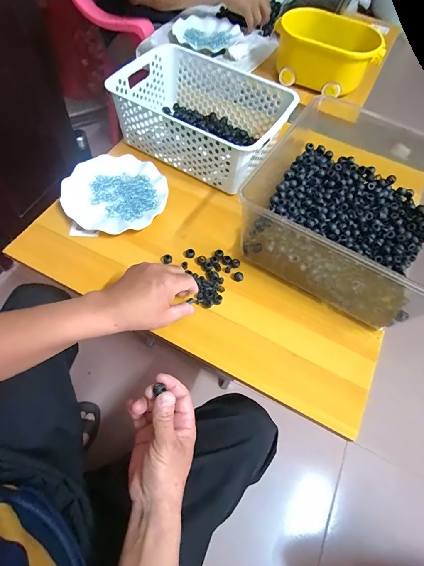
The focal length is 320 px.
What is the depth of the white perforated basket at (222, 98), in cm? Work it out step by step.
Endpoints: (107, 78), (265, 155)
Physical span ≈ 34.7 cm
Span in the image = √((265 - 107)² + (155 - 78)²) = 176 px
Distance = focal length · physical span / span in the image = 320 · 34.7 / 176 = 63.1 cm
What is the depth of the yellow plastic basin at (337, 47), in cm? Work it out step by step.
Endpoints: (276, 51), (386, 51)
Physical span ≈ 26.3 cm
Span in the image = 386 - 276 = 110 px
Distance = focal length · physical span / span in the image = 320 · 26.3 / 110 = 76.5 cm
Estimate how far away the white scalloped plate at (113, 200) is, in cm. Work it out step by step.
Endpoints: (60, 194), (168, 194)
Physical span ≈ 19.7 cm
Span in the image = 168 - 60 = 108 px
Distance = focal length · physical span / span in the image = 320 · 19.7 / 108 = 58.4 cm
